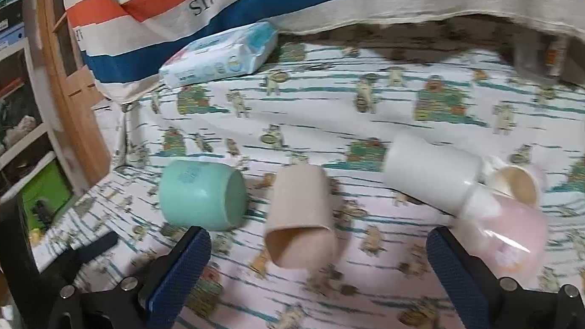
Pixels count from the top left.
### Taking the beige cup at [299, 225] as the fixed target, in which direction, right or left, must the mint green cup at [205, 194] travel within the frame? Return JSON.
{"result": "right"}

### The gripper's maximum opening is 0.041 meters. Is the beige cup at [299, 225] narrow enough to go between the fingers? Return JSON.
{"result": false}

